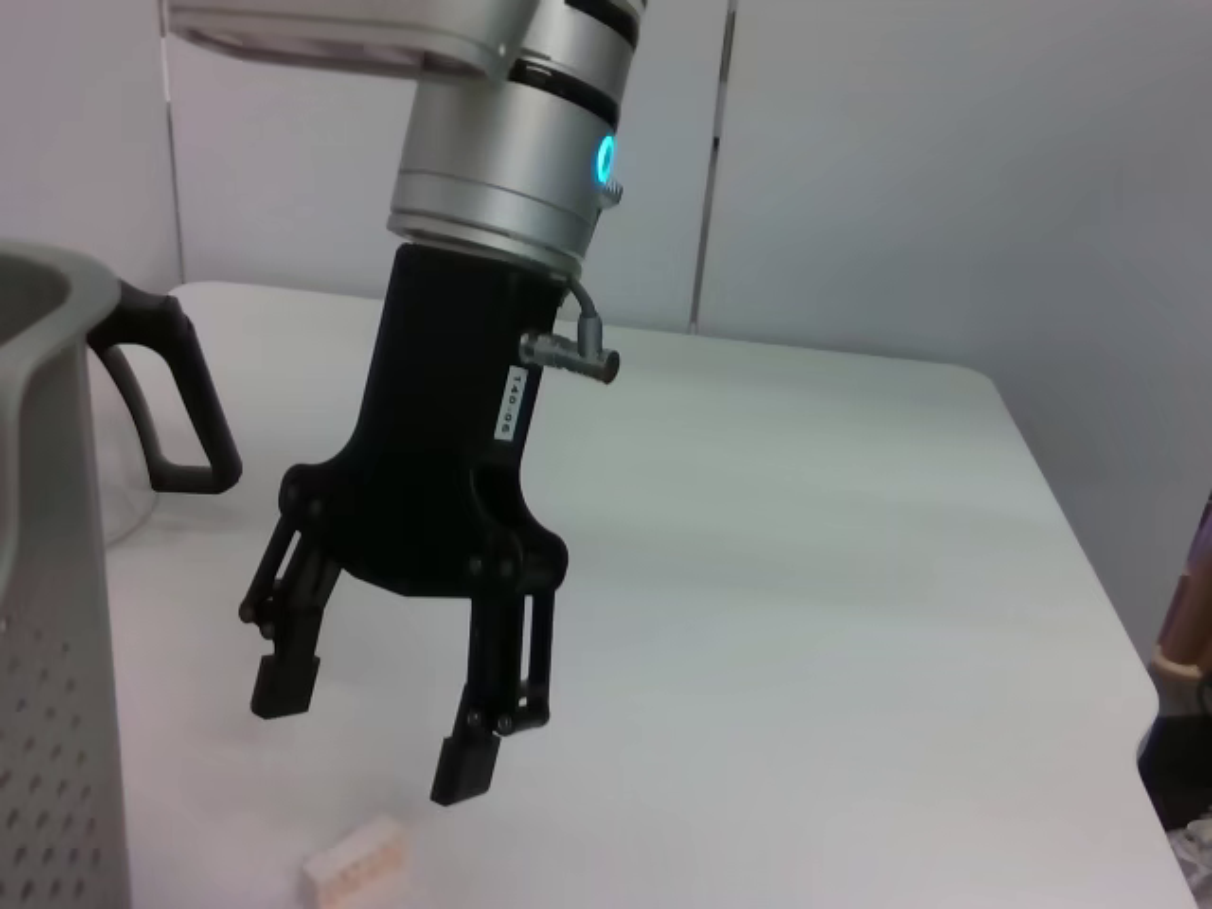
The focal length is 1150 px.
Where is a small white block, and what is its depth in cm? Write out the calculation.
Pixel: (360, 872)
Opposite edges: (305, 862), (406, 862)
Size in the image = 406 − 305 = 101 px
Actual size ≈ 3.3 cm
Depth = focal length × actual size / size in the image = 1150 × 3.3 / 101 = 37.6 cm
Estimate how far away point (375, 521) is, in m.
0.311
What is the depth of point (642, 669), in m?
0.467
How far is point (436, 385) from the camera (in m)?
0.303
